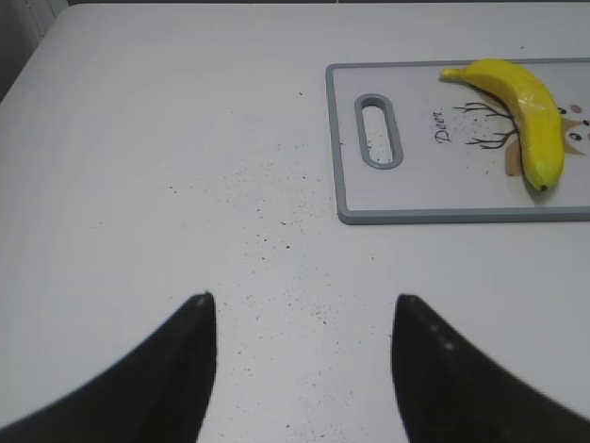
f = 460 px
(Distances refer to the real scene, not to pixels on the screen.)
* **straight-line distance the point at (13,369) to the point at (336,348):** 9.1 in
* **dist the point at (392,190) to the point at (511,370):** 6.8 in
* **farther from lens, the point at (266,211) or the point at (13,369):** the point at (266,211)
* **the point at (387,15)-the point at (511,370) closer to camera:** the point at (511,370)
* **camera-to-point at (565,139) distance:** 17.8 in
